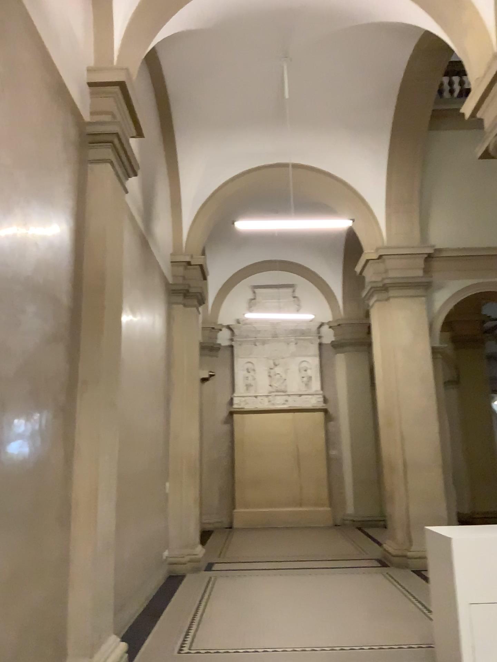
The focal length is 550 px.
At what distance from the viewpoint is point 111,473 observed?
4.07 meters

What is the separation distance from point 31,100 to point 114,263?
4.53 feet

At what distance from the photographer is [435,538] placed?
4051mm

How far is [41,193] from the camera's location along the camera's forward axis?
341cm

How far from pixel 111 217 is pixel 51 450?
6.30 ft

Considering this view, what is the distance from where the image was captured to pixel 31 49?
336 cm

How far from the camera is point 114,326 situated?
14.1 feet

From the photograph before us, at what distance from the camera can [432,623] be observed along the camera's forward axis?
13.8 feet

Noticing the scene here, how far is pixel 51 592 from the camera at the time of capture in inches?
135

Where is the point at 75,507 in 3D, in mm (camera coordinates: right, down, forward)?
(-1194, 1217, 3787)

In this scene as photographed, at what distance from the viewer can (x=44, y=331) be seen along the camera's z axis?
3396 mm

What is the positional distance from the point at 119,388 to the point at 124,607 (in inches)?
72.4

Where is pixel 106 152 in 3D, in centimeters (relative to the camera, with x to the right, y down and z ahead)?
(-118, -145, 454)

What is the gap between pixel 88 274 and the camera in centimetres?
418

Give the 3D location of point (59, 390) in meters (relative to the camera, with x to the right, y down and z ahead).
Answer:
(-1.25, 0.40, 3.64)
